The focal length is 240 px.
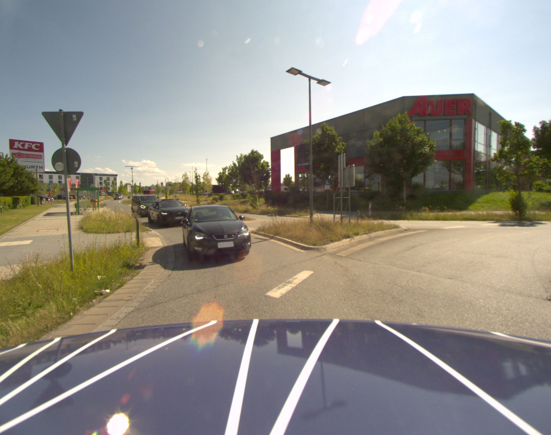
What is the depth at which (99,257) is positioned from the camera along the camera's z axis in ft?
20.9

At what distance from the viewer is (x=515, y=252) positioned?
283 inches

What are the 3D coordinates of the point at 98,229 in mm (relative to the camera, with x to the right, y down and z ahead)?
(-9086, 624, 11416)

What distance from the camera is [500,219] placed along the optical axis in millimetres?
15435

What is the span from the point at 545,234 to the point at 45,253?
60.3 feet

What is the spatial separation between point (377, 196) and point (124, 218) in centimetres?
2549

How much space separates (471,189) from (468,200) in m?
7.04

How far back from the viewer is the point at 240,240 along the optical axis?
6.21 m

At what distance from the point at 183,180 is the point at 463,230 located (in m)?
60.2

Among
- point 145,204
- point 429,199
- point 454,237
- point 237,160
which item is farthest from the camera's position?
point 237,160

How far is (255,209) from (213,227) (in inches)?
781

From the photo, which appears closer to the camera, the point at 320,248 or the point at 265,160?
the point at 320,248

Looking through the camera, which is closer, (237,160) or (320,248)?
(320,248)

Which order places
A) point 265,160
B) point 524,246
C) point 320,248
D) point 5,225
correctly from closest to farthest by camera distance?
1. point 320,248
2. point 524,246
3. point 5,225
4. point 265,160

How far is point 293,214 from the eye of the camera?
20878 mm

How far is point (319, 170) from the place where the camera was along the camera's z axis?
1039 inches

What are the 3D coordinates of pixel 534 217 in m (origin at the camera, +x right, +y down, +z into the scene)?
(14.89, -0.08, 15.16)

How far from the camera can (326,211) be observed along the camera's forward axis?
24.7m

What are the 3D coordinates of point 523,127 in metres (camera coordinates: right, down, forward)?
(14.65, -5.43, 15.09)

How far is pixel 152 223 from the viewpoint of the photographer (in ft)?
53.6

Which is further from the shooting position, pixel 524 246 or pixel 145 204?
pixel 145 204

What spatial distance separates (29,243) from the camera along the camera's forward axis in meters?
8.96

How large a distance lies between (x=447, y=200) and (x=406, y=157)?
6.13 meters
